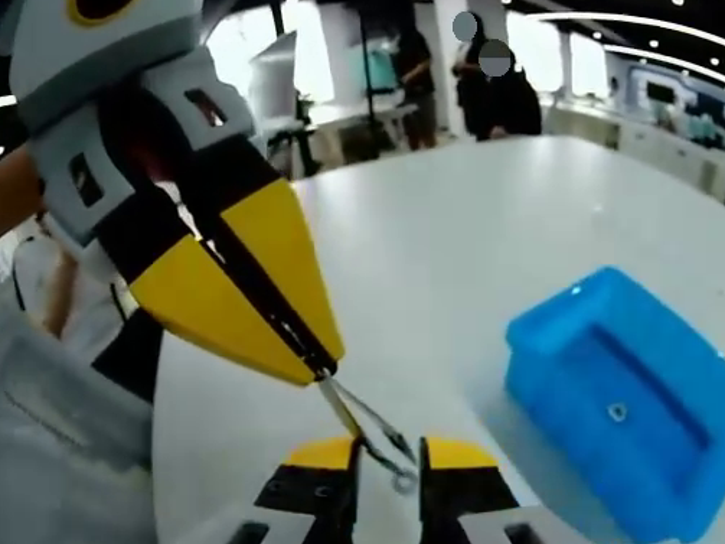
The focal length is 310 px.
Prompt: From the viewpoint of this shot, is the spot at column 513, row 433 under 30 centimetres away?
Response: Yes.

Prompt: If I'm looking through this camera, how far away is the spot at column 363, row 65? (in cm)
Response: 149.3 centimetres.

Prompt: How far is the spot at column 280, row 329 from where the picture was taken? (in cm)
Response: 7.4 centimetres.

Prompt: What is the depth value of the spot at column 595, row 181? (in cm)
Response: 46.3 centimetres.

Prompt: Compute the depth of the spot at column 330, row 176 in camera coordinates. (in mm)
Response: 649 millimetres.

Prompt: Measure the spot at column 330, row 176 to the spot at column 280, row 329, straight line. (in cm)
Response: 61.9 centimetres.

